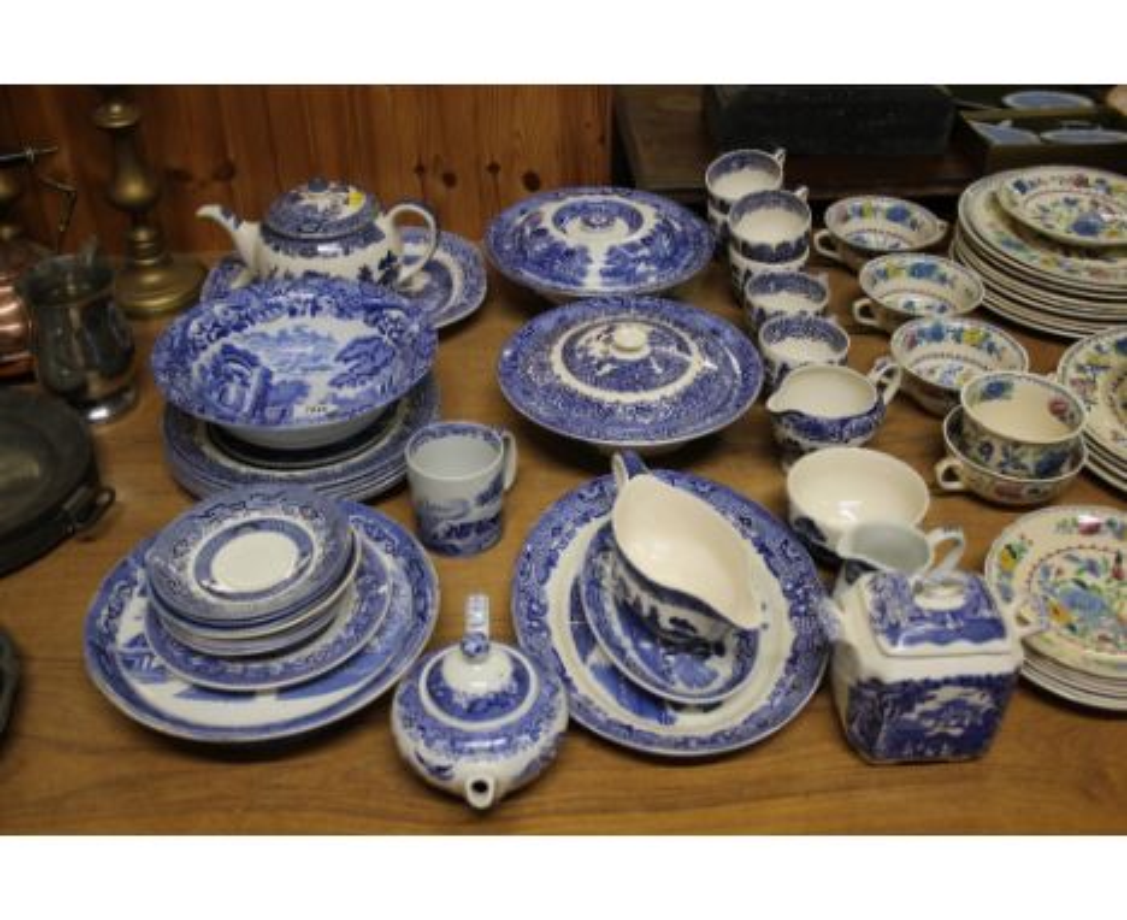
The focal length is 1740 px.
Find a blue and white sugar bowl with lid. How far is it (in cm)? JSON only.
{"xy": [923, 665], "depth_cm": 120.4}
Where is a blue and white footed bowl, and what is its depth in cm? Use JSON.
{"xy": [294, 360], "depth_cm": 151.6}
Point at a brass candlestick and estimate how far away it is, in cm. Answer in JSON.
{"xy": [145, 237], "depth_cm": 171.7}
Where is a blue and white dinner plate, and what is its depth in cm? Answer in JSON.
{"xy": [258, 709], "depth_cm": 125.0}
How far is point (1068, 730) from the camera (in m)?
1.278
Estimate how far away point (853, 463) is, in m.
1.443
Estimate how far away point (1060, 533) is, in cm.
140.2
